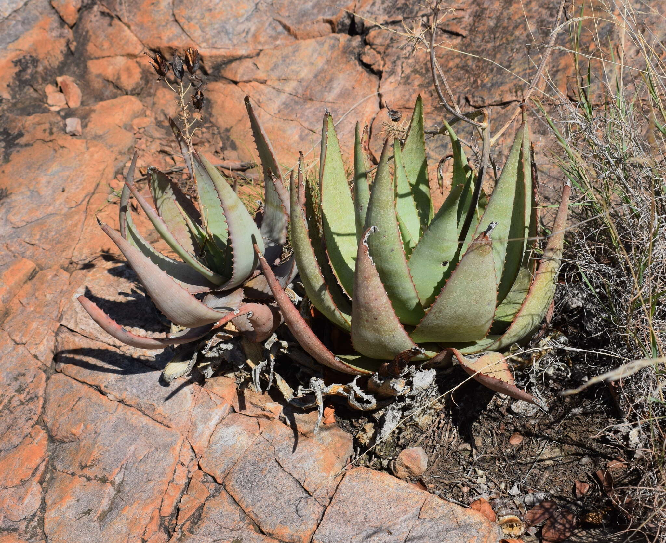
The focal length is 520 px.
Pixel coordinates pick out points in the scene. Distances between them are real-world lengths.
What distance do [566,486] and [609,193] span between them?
1.08m

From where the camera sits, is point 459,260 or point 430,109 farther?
point 430,109

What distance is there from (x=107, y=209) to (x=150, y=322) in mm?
1016

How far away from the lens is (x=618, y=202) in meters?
2.03

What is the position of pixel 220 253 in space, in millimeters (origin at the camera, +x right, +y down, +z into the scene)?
(-520, -85, 2387)

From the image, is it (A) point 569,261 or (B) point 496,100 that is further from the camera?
(B) point 496,100

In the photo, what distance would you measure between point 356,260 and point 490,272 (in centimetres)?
43

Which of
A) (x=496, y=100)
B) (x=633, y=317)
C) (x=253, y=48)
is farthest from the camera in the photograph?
(x=253, y=48)

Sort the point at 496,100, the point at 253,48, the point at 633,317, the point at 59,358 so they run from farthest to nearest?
the point at 253,48, the point at 496,100, the point at 59,358, the point at 633,317

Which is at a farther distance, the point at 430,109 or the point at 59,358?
the point at 430,109

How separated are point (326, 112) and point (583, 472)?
5.10ft

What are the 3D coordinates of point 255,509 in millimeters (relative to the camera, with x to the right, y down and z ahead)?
(-285, 873, 1886)

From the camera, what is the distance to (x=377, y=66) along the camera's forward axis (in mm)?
3520

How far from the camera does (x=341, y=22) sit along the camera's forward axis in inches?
145

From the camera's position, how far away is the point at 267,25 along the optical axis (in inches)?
149

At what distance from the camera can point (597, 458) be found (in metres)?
1.79

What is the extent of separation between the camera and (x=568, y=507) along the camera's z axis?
173 centimetres

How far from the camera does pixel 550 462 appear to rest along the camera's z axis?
1827 mm

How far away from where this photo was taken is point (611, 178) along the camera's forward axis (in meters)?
2.06

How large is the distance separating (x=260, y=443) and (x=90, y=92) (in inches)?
122

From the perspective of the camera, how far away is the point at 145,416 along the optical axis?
2.22m

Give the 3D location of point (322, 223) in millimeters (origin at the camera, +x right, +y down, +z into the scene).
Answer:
(-41, -185, 2002)

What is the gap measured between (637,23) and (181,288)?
2.39 m
